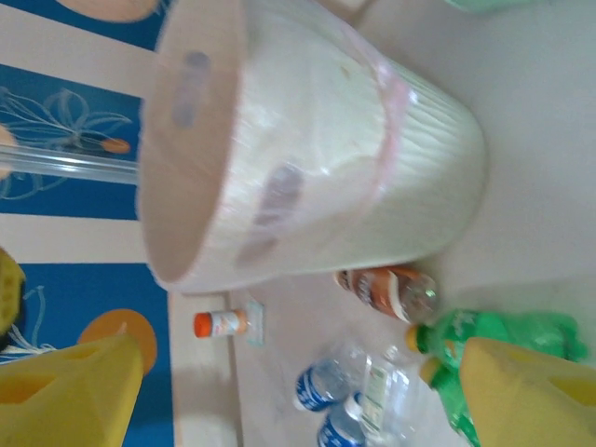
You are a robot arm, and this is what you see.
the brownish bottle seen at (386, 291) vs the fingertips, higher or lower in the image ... higher
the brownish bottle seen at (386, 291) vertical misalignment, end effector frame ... down: 17.9 centimetres
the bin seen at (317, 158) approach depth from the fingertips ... 16.4 centimetres
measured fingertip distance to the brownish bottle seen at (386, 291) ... 33.3 centimetres
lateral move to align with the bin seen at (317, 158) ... right: 1.1 centimetres
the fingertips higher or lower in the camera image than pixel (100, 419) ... higher
